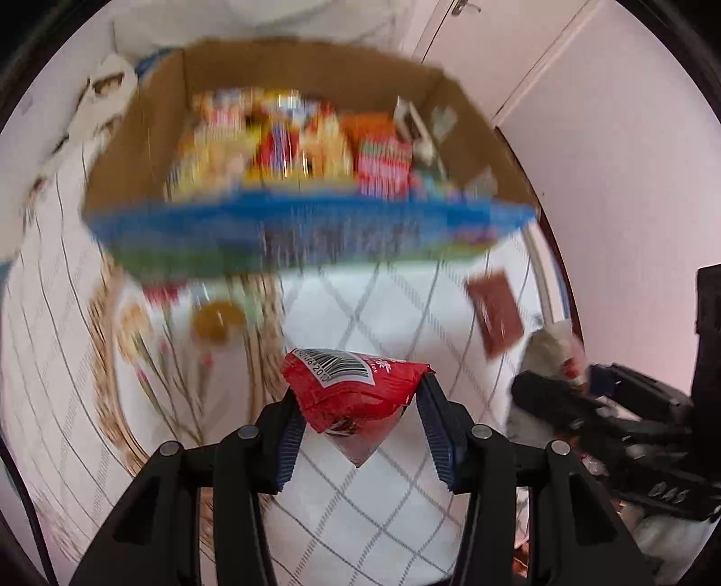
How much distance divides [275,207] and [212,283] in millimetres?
124

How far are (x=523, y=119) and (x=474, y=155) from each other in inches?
78.98

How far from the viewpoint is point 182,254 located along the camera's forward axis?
158 millimetres

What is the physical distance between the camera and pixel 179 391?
0.20m

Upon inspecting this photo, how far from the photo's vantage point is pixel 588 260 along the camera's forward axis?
125.1cm

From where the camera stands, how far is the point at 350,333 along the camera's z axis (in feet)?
0.79

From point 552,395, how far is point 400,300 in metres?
0.16

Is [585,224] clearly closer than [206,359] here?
No

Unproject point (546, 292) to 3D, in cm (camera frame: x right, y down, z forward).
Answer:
(23.9, -1.7, 30.3)

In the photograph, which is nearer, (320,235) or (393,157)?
(320,235)

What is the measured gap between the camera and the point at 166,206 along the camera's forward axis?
109 mm

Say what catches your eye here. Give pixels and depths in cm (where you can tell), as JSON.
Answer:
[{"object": "small orange-and-green packet", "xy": [216, 316], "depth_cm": 21.8}, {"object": "red snack packet", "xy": [356, 388], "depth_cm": 9.4}, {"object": "dark red packet", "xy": [496, 311], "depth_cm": 28.7}, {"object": "white tablecloth", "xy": [397, 307], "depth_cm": 25.9}, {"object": "open cardboard box", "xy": [135, 149]}]

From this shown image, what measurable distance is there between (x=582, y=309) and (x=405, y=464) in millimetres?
1759

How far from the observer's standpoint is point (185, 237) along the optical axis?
141 millimetres

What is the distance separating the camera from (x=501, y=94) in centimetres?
137.0

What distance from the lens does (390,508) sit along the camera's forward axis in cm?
21.7

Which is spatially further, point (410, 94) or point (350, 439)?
point (410, 94)

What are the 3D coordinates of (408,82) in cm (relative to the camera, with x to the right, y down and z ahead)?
(6.0, -29.5, 27.3)
